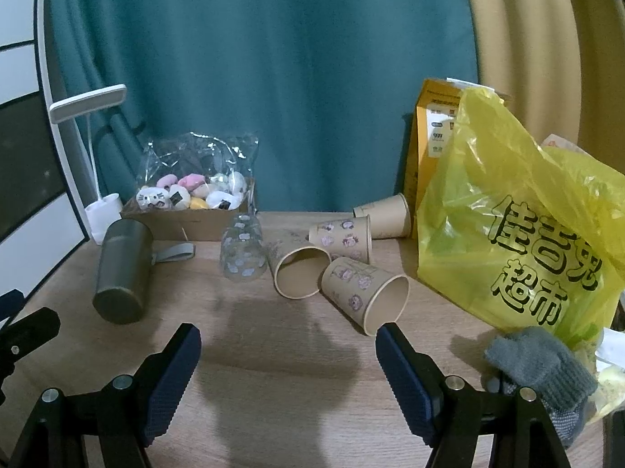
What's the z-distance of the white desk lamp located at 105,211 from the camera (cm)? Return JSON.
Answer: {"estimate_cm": 50.6}
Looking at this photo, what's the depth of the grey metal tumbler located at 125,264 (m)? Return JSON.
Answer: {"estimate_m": 0.317}
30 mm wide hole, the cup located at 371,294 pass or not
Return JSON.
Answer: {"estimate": false}
